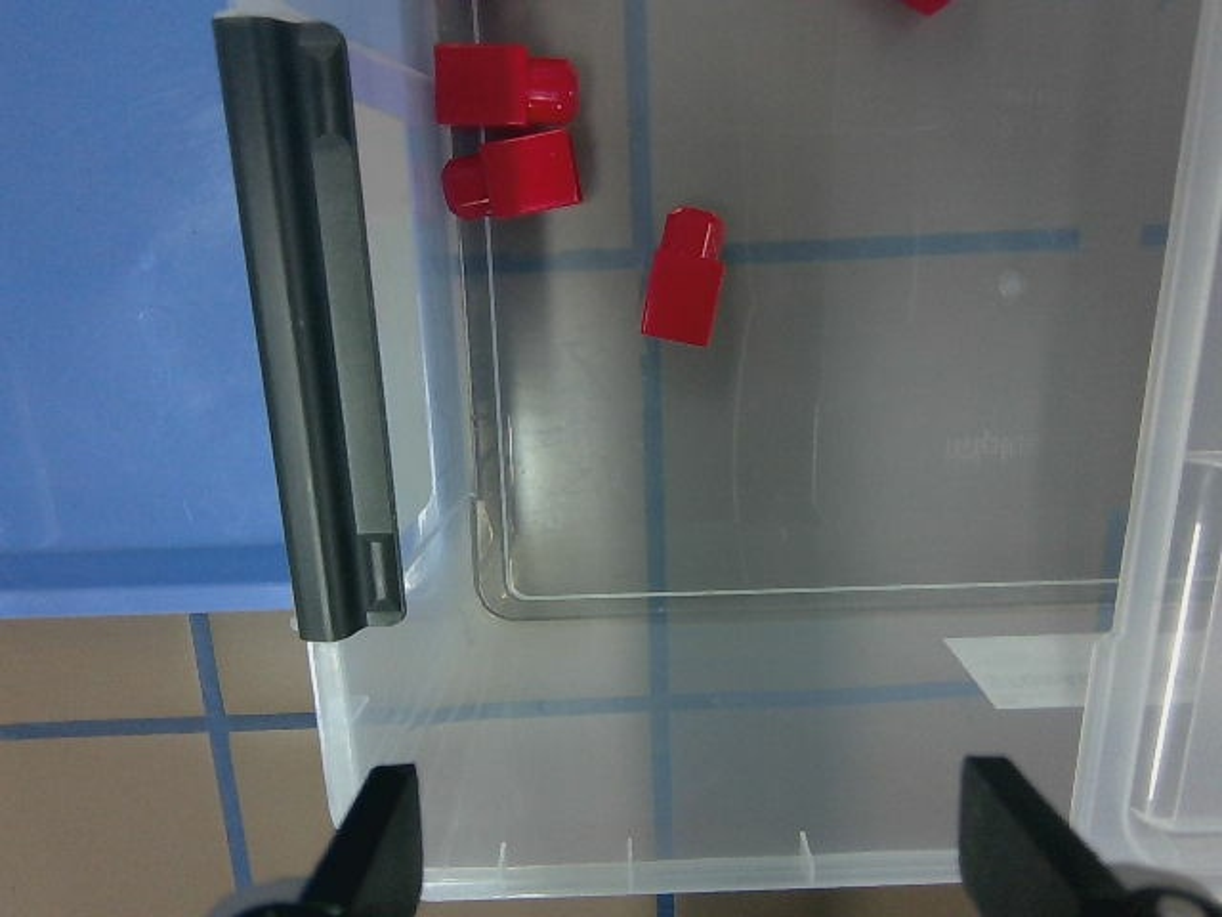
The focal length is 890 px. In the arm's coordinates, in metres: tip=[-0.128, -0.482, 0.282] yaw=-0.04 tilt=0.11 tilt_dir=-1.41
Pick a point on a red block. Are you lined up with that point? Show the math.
Red block: pixel (684, 277)
Going straight down, the gripper lands at: (631, 451)
Gap right in the picture ≈ 0.024 m
Gap up in the picture ≈ 0.085 m
Picture right, in the arm's axes = (cos(yaw), sin(yaw)) = (cos(-0.04), sin(-0.04)) = (0.999, -0.040)
Picture up, in the arm's axes = (-sin(yaw), cos(yaw)) = (0.040, 0.999)
Move = gap right × picture right + gap up × picture up = 0.024 × (0.999, -0.040) + 0.085 × (0.040, 0.999) = (0.027, 0.084) m
Goal = tip + move = (-0.128, -0.482) + (0.027, 0.084) = (-0.101, -0.398) m
Length of the move = √(0.027² + 0.084²) = 0.088 m
Lined up (within 0.02 m)? 0.088 ≥ 0.02, so no
